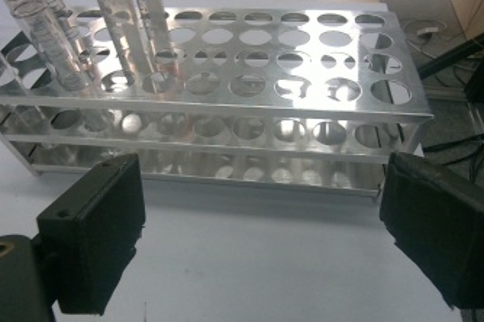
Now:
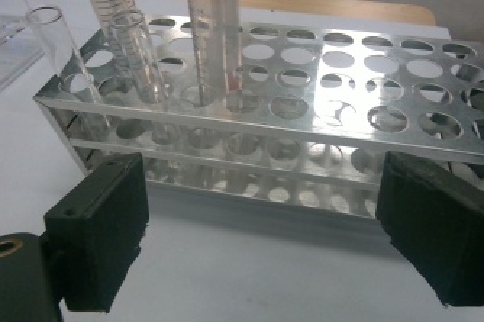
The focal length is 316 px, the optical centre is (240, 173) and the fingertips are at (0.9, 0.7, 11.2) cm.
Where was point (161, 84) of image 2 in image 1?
[92, 72]
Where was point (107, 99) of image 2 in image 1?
[38, 90]
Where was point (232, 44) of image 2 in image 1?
[161, 29]
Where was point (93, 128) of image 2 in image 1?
[28, 121]
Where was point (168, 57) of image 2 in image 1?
[95, 45]
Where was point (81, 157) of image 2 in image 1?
[21, 151]
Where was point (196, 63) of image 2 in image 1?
[117, 49]
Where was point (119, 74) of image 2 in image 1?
[45, 66]
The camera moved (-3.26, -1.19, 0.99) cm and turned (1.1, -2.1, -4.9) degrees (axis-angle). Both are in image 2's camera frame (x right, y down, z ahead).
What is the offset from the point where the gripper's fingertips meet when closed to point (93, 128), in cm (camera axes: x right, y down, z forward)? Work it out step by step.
Same point in image 1: (28, 121)
Lens distortion: small
With the camera's turn undone = (28, 121) rotated by (-1.1, 2.1, 4.9) degrees = (50, 111)
Disparity in x = 50 - 93 = -43 px
Pixels from centre = 50 - 240 = -190 px
Depth = (focal length * move right - pixels from centre * move ahead) / disparity = (316 * (-3.26) - (-190) * 0.99) / (-43) = (-1030.16 - (-188.1)) / (-43) = -842.06 / (-43) = 19.6 cm
Right of the camera = (x - centre x) * depth / focal length = (93 - 240) * 19.6 / 316 = -9.1 cm
Down from the camera = (y - centre y) * depth / focal length = (128 - 173) * 19.6 / 316 = -2.8 cm
Offset = (right, down, depth) - fingertips = (-9.1, -2.8, 19.6) - (0.9, 0.7, 11.2) = (-10.0, -3.5, 8.4) cm
If I closed now, would that point be between the fingertips? no
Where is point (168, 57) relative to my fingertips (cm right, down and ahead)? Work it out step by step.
Same point in image 1: (95, 45)
Lens distortion: small
With the camera's turn undone = (95, 45) rotated by (-1.1, 2.1, 4.9) degrees = (121, 43)
Disparity in x = 121 - 168 = -47 px
Pixels from centre = 121 - 240 = -119 px
Depth = (focal length * move right - pixels from centre * move ahead) / disparity = (316 * (-3.26) - (-119) * 0.99) / (-47) = (-1030.16 - (-117.81)) / (-47) = -912.35 / (-47) = 19.4 cm
Right of the camera = (x - centre x) * depth / focal length = (168 - 240) * 19.4 / 316 = -4.4 cm
Down from the camera = (y - centre y) * depth / focal length = (57 - 173) * 19.4 / 316 = -7.1 cm
Offset = (right, down, depth) - fingertips = (-4.4, -7.1, 19.4) - (0.9, 0.7, 11.2) = (-5.3, -7.8, 8.2) cm
If I closed now, would that point be between the fingertips? no
